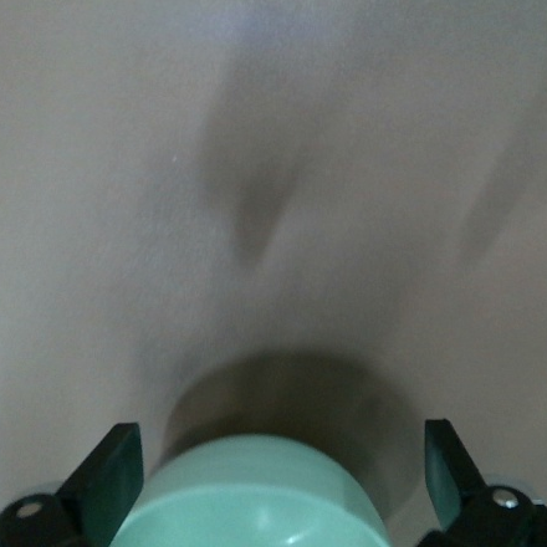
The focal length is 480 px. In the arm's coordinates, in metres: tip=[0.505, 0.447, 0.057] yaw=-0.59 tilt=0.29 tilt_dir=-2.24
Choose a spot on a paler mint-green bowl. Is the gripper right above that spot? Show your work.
Paler mint-green bowl: pixel (241, 490)
Going straight down, the gripper lands at: (294, 336)
Offset right in the image ≈ -0.016 m
Offset up in the image ≈ -0.021 m
Image right, in the arm's axes = (cos(yaw), sin(yaw)) = (cos(-0.59), sin(-0.59)) = (0.831, -0.556)
Image up, in the arm's axes = (-sin(yaw), cos(yaw)) = (0.556, 0.831)
Move = offset right * image right + offset up * image up = -0.016 * (0.831, -0.556) + (-0.021) * (0.556, 0.831) = (-0.025, -0.009) m
Goal = tip + move = (0.505, 0.447) + (-0.025, -0.009) = (0.480, 0.438) m
Length of the move = sqrt((-0.025)^2 + (-0.009)^2) = 0.027 m
Lined up (within 0.02 m)? 0.027 >= 0.02, so no
